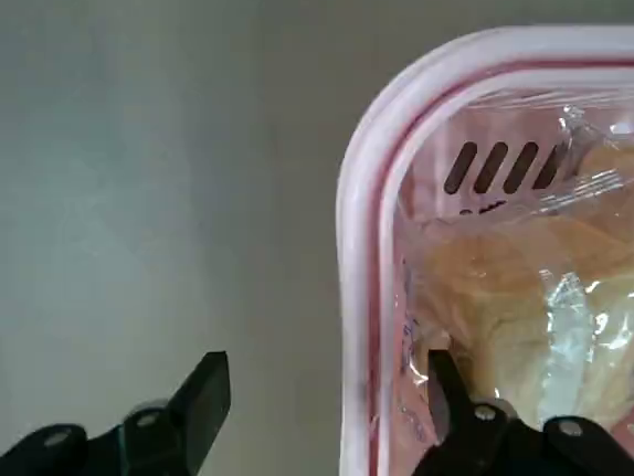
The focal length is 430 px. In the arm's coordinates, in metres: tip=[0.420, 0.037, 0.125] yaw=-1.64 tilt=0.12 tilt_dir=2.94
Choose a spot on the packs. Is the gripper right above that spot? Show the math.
Packs: at (530, 278)
Spot straight below the gripper: (344, 256)
Gap right in the image ≈ 0.066 m
Gap up in the image ≈ 0.035 m, after correcting for the viewing angle (in raw pixels, the point is below the landing spot)
Image right, in the arm's axes = (cos(yaw), sin(yaw)) = (cos(-1.64), sin(-1.64)) = (-0.069, -0.998)
Image up, in the arm's axes = (-sin(yaw), cos(yaw)) = (0.998, -0.069)
Move = gap right * image right + gap up * image up = 0.066 * (-0.069, -0.998) + 0.035 * (0.998, -0.069) = (0.030, -0.068) m
New position = tip + move = (0.420, 0.037) + (0.030, -0.068) = (0.450, -0.031) m
Length of the move = sqrt(0.030^2 + (-0.068)^2) = 0.074 m
Lined up (within 0.02 m)? 0.074 >= 0.02, so no
